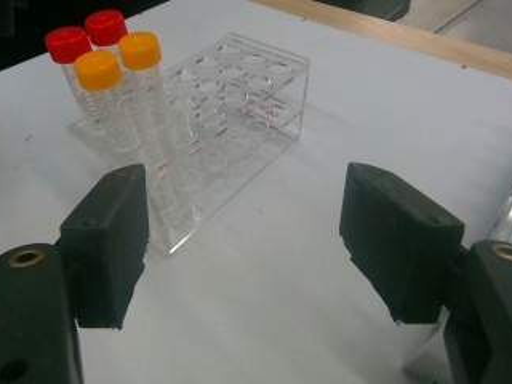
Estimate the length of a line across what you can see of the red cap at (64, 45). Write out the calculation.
True size: about 1.9 cm
Edge pixels: (50, 52), (85, 35)
Size in the image = sqrt((85 - 50)^2 + (52 - 35)^2) = 39 px
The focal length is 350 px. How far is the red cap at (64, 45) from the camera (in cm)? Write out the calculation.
Distance = focal length * true size / size in the image = 350 * 1.9 / 39 = 17.1 cm
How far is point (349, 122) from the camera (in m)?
0.311
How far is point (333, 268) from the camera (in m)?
0.218
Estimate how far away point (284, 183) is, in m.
0.268
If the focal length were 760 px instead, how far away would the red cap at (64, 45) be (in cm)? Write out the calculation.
Distance = focal length * true size / size in the image = 760 * 1.9 / 39 = 37.0 cm
